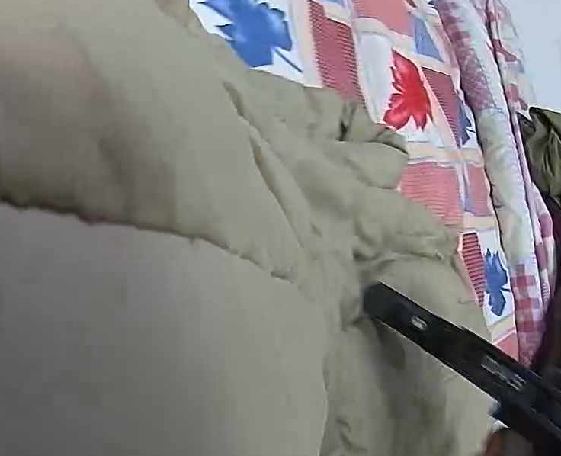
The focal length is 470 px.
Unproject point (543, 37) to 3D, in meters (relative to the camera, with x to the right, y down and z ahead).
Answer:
(0.740, -0.576, 1.108)

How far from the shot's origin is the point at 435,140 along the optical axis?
629 mm

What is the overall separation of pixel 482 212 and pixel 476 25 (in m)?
0.48

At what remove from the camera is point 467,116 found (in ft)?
2.83

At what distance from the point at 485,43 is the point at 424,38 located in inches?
11.34

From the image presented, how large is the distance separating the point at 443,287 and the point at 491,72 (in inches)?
29.03

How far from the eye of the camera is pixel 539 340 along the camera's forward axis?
2.473 ft

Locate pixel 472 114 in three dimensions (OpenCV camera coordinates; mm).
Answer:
(391, -247, 898)

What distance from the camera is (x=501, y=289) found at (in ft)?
2.48

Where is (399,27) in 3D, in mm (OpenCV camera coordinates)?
(184, -312, 662)

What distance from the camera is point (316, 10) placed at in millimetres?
514

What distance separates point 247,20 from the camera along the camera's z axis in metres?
0.41

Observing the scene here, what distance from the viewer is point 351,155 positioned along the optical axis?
32.7 centimetres

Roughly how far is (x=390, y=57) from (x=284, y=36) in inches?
8.99

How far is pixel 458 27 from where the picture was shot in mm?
924

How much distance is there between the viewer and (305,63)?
46.2cm
